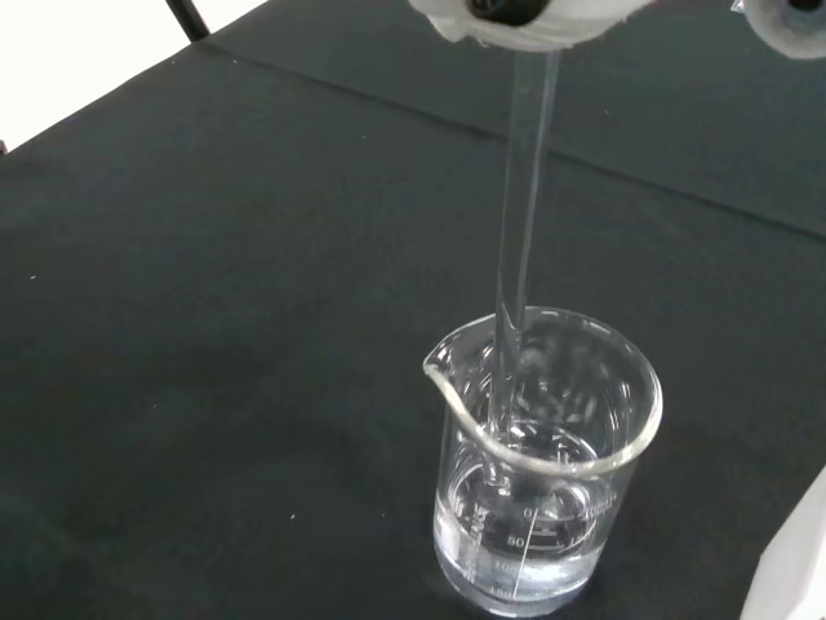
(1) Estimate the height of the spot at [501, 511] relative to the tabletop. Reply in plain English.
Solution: Relative to the tabletop, the height of the spot at [501, 511] is 0.06 m.
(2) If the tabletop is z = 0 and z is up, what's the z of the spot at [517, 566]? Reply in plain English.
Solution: The spot at [517, 566] is 0.03 m above the tabletop.
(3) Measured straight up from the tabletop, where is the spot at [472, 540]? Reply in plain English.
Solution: Measured up from the tabletop, the spot at [472, 540] is at 0.04 m.
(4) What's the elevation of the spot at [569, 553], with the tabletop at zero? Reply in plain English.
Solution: Measured up from the tabletop, the spot at [569, 553] is at 0.04 m.
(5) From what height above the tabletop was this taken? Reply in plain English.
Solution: The lens's height over the tabletop is 0.29 m.
